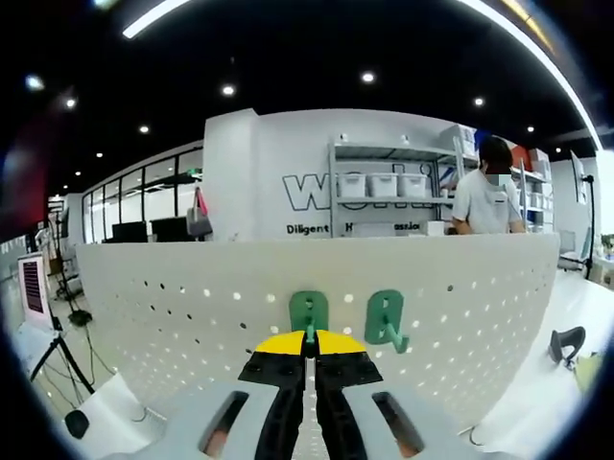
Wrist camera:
Along the camera's viewing axis, the spot at (x=320, y=296) is 4.9 inches out.
Along the camera's viewing axis, the hook at pixel (x=308, y=314) is 5.0 inches out.
Along the camera's viewing axis, the pegboard at pixel (x=192, y=317) is 5.5 inches out.
Along the camera's viewing axis, the spot at (x=369, y=73) is 62.5 inches out.
Along the camera's viewing axis, the spot at (x=221, y=209) is 90.9 inches out.
Along the camera's viewing axis, the spot at (x=256, y=262) is 5.0 inches out.
Relative to the camera, the spot at (x=245, y=212) sits at a depth of 90.5 inches.
